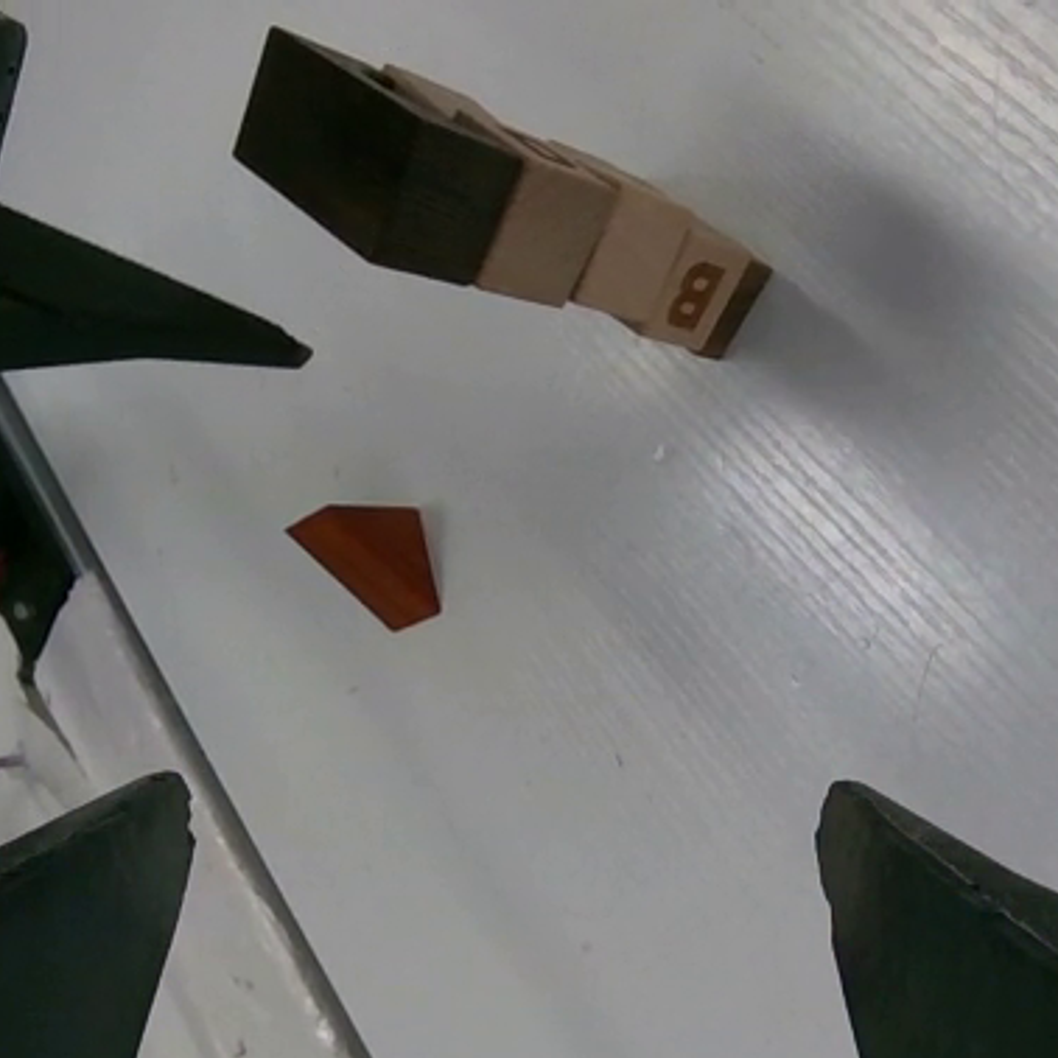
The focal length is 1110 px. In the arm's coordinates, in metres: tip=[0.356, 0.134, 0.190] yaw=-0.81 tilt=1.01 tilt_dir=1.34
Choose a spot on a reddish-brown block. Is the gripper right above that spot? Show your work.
Reddish-brown block: at (370, 547)
Going straight down, the gripper lands at: (986, 692)
Offset right in the picture ≈ -0.213 m
Offset up in the picture ≈ 0.040 m
Picture right, in the arm's axes = (cos(yaw), sin(yaw)) = (cos(-0.81), sin(-0.81)) = (0.689, -0.724)
Picture up, in the arm's axes = (-sin(yaw), cos(yaw)) = (0.724, 0.689)
Move = offset right × picture right + offset up × picture up = -0.213 × (0.689, -0.724) + 0.040 × (0.724, 0.689) = (-0.118, 0.182) m
New position = tip + move = (0.356, 0.134) + (-0.118, 0.182) = (0.238, 0.316) m
Distance to move = √((-0.118)² + 0.182²) = 0.217 m
Lined up (within 0.02 m)? 0.217 ≥ 0.02, so no
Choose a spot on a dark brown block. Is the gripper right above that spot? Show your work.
Dark brown block: at (401, 183)
Going straight down, the gripper lands at: (986, 692)
Offset right in the picture ≈ -0.069 m
Offset up in the picture ≈ 0.109 m
Picture right, in the arm's axes = (cos(yaw), sin(yaw)) = (cos(-0.81), sin(-0.81)) = (0.689, -0.724)
Picture up, in the arm's axes = (-sin(yaw), cos(yaw)) = (0.724, 0.689)
Move = offset right × picture right + offset up × picture up = -0.069 × (0.689, -0.724) + 0.109 × (0.724, 0.689) = (0.031, 0.125) m
New position = tip + move = (0.356, 0.134) + (0.031, 0.125) = (0.387, 0.259) m
Distance to move = √(0.031² + 0.125²) = 0.129 m
Lined up (within 0.02 m)? 0.129 ≥ 0.02, so no
